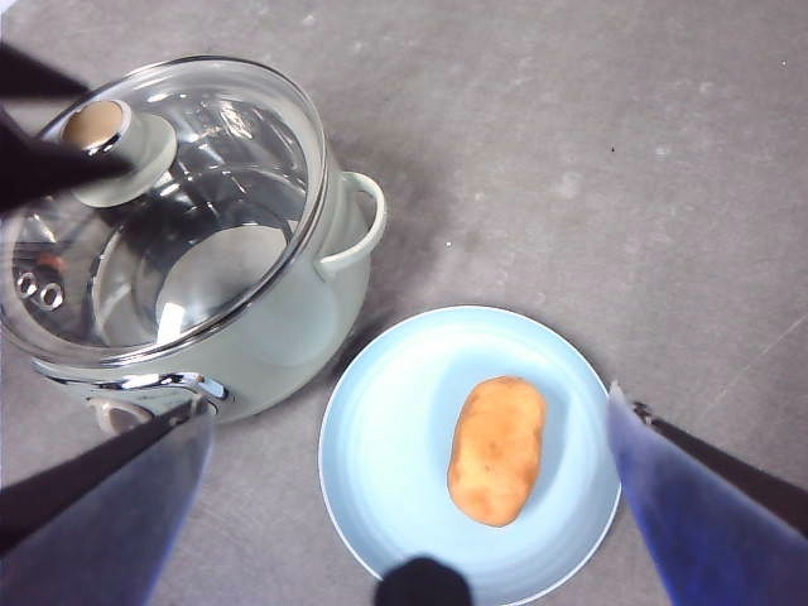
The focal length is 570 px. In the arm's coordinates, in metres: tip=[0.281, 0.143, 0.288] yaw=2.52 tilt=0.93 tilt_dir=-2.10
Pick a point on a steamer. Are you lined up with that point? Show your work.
Steamer: at (317, 317)
Where the gripper would land if lowered vertically: (461, 564)
Offset right in the picture: about -0.087 m
Offset up in the picture: about 0.140 m
Picture right, in the arm's axes = (cos(yaw), sin(yaw)) = (cos(2.52), sin(2.52)) = (-0.813, 0.582)
Picture up, in the arm's axes = (-sin(yaw), cos(yaw)) = (-0.582, -0.813)
Move = offset right * picture right + offset up * picture up = -0.087 * (-0.813, 0.582) + 0.140 * (-0.582, -0.813) = (-0.011, -0.164) m
New position = tip + move = (0.281, 0.143) + (-0.011, -0.164) = (0.270, -0.021) m
Distance to move = sqrt((-0.011)^2 + (-0.164)^2) = 0.164 m
Lined up (within 0.02 m)? 0.164 >= 0.02, so no
